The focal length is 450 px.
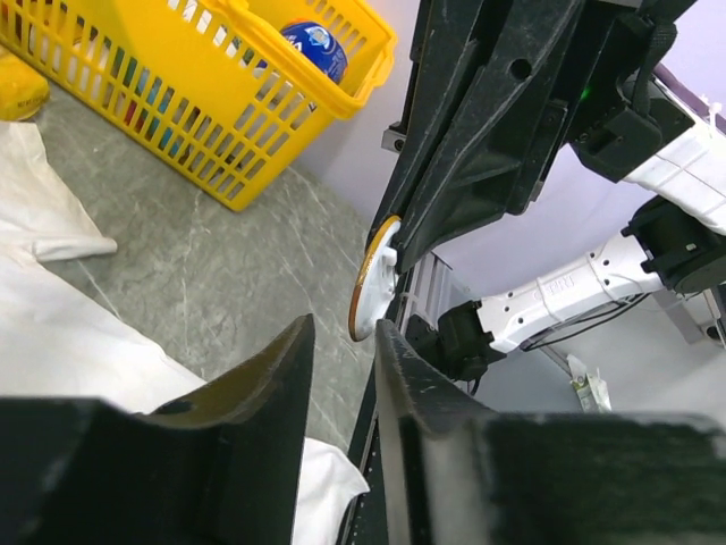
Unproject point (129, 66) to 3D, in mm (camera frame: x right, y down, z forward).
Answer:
(-250, -226, 475)

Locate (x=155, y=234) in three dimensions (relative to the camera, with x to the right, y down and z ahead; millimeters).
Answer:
(-234, -47, 503)

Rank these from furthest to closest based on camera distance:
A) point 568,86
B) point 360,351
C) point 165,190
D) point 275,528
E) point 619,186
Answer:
point 619,186
point 360,351
point 165,190
point 568,86
point 275,528

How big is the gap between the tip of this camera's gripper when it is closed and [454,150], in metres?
0.071

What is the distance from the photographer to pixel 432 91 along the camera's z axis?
0.156m

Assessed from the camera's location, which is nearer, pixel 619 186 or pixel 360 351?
pixel 360 351

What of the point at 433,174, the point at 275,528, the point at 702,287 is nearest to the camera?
the point at 275,528

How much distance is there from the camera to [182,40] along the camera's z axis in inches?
17.26

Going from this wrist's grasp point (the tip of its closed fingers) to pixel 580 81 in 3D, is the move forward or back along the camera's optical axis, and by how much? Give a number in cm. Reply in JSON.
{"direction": "forward", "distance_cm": 3.0}

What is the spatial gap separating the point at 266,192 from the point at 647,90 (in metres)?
0.514

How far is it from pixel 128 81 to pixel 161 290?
0.775 ft

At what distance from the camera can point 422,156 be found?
0.153 meters

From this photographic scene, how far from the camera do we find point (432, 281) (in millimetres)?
828

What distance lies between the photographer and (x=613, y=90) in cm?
24.5

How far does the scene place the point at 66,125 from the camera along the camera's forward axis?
50.2 cm

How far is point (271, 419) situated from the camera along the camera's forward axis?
83 millimetres

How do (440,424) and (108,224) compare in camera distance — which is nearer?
(440,424)

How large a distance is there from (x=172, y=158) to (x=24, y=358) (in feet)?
0.956

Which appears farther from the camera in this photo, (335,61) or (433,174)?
(335,61)

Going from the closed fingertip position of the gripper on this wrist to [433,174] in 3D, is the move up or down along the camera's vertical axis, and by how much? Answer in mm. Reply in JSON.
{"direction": "up", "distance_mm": 52}

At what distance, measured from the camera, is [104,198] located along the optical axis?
0.485m

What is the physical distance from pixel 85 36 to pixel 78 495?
0.572 m

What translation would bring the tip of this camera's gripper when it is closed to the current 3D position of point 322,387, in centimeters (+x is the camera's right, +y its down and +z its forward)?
(-4.1, 11.8, 38.9)

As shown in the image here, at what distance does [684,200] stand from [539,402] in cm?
58.3

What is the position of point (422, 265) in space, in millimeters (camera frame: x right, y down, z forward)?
(115, -19, 835)

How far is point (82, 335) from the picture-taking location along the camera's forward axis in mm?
391

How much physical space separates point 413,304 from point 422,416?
68.1 cm
